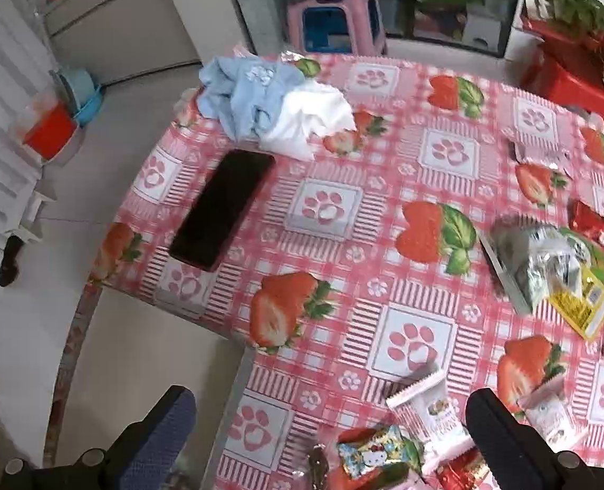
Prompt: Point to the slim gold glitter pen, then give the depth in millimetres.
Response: I'd need a view that shows the slim gold glitter pen, and this one doesn't.

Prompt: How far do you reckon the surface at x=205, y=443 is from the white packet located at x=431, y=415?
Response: approximately 222 mm

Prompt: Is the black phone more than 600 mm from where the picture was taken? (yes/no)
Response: no

